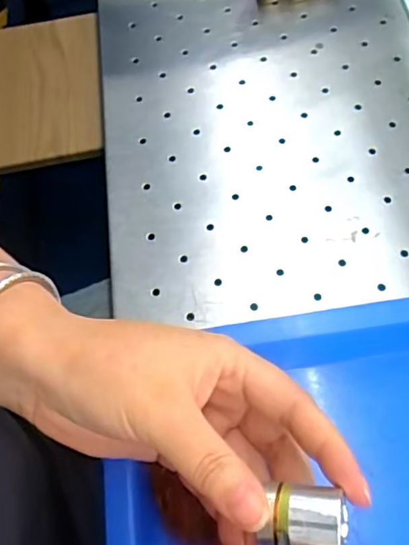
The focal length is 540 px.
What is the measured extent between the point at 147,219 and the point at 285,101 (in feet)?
0.44

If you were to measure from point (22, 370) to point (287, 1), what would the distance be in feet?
1.20

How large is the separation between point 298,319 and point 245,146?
14.3 cm

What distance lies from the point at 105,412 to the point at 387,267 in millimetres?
204

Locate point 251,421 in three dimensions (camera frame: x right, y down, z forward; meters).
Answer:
(0.021, 0.064, 0.235)

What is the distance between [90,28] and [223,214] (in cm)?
52.9

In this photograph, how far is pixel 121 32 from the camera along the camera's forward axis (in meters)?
0.43

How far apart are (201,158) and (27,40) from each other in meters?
0.55

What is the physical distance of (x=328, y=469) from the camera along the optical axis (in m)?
0.20

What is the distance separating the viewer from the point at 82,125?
0.72 metres

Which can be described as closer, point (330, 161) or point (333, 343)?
point (333, 343)

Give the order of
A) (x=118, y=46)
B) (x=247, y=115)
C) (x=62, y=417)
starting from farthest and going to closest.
(x=118, y=46) → (x=247, y=115) → (x=62, y=417)

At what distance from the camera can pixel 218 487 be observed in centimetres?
19.5

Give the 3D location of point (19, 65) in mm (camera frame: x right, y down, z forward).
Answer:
(-274, -308, 790)

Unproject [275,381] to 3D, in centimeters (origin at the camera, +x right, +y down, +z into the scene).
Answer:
(2.9, 4.4, 21.8)

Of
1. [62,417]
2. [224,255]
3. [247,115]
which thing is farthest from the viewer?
[247,115]

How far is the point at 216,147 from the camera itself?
0.38 m

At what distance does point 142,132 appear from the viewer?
38.9 cm

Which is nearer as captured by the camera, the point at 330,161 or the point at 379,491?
the point at 379,491

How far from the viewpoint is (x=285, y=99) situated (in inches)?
15.18

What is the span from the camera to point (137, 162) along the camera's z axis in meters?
0.38

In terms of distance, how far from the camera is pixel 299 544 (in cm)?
19.2
